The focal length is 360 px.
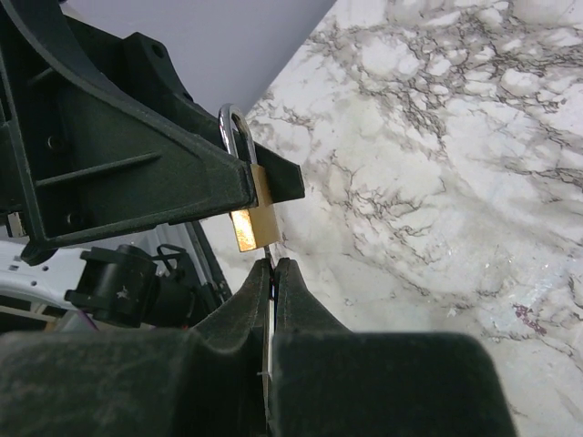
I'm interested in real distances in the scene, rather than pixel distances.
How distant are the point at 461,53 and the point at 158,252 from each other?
51.6 centimetres

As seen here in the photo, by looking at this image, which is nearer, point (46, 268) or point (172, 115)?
point (172, 115)

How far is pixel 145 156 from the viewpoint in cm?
12.6

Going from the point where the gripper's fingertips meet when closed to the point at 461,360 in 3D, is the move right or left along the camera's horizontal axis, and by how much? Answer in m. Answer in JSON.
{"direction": "right", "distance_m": 0.021}

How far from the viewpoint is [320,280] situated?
371 millimetres

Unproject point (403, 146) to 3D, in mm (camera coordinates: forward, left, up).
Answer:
(373, -114, 78)

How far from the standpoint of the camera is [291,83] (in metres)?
0.574

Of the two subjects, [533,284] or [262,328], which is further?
[533,284]

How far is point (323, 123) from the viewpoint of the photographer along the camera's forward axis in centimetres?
47.5

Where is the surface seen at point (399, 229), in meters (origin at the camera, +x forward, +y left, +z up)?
(0.335, -0.099, -0.008)

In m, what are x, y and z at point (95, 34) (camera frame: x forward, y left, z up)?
(0.167, 0.094, 0.088)

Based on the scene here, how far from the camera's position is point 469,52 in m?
0.366

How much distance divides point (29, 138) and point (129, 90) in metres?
0.064

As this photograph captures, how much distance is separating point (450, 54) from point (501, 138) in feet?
0.437

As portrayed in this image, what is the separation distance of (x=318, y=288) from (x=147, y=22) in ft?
1.574

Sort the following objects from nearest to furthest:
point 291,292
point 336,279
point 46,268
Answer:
point 291,292, point 336,279, point 46,268

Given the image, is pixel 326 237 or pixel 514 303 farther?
pixel 326 237

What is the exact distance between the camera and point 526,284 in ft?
0.821

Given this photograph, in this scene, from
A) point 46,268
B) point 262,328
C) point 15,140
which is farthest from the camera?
point 46,268

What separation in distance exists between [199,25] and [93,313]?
46.1cm

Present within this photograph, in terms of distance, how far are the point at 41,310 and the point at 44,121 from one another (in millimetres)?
2793

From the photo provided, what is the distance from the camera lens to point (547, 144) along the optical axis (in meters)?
0.280

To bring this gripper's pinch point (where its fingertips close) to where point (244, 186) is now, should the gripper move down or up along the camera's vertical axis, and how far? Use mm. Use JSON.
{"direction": "up", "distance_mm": 31}

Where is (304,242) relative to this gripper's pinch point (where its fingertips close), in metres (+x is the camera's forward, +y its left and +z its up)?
(0.260, -0.018, -0.005)

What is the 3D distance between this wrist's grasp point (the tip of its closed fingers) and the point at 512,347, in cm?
19.1

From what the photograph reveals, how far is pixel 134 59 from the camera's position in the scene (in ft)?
0.586

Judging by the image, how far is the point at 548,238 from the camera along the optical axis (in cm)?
25.3
